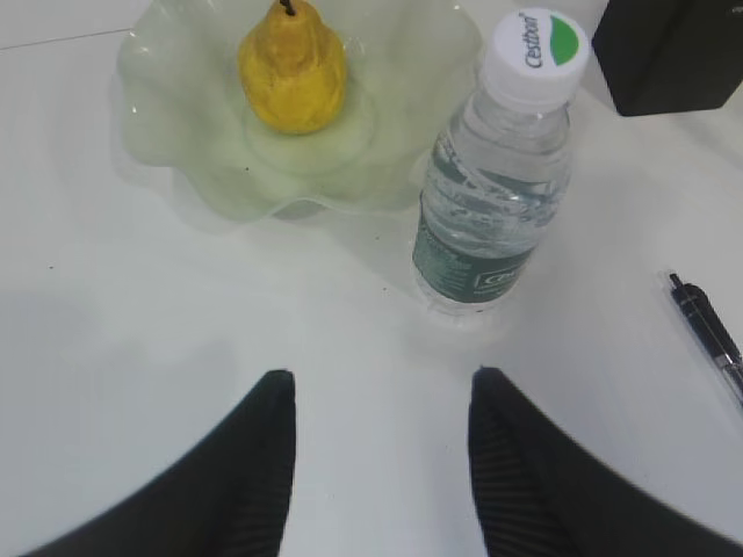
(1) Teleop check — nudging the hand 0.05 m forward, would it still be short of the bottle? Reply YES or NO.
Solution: YES
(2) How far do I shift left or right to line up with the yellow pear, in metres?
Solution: 0.049 m to the left
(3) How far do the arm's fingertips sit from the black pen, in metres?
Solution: about 0.272 m
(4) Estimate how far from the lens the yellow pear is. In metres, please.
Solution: about 0.323 m
